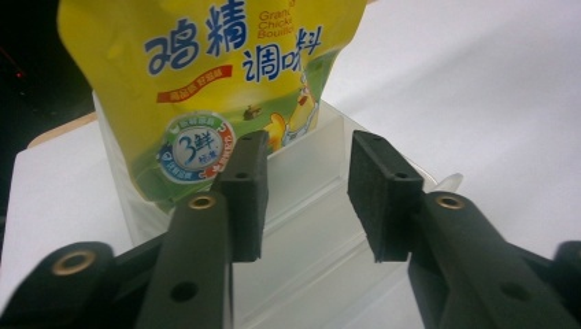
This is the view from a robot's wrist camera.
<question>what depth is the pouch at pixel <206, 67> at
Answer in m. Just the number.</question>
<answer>0.141</answer>
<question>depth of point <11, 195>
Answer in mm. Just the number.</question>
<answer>297</answer>
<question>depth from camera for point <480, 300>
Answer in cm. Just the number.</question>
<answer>5.0</answer>
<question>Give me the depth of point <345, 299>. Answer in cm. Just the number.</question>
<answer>18.2</answer>
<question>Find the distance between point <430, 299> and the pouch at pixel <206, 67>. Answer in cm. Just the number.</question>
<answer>12.8</answer>
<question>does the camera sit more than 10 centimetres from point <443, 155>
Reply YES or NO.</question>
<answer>YES.</answer>
